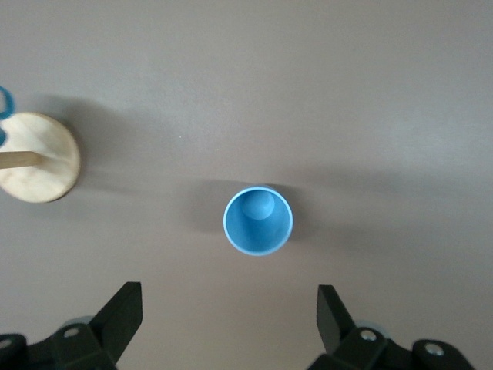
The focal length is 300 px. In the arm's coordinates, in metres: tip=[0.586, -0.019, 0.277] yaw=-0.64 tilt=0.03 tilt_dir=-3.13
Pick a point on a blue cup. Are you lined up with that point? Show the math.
Blue cup: at (257, 221)
Where the gripper would land: (247, 209)
Gap right in the picture ≈ 0.015 m
Gap up in the picture ≈ -0.016 m
Picture right, in the arm's axes = (cos(yaw), sin(yaw)) = (cos(-0.64), sin(-0.64)) = (0.802, -0.597)
Picture up, in the arm's axes = (-sin(yaw), cos(yaw)) = (0.597, 0.802)
Move = gap right × picture right + gap up × picture up = 0.015 × (0.802, -0.597) + (-0.016) × (0.597, 0.802) = (0.002, -0.022) m
New position = tip + move = (0.586, -0.019) + (0.002, -0.022) = (0.588, -0.041) m
Length of the move = √(0.002² + (-0.022)²) = 0.022 m
Lined up (within 0.02 m)? 0.022 ≥ 0.02, so no
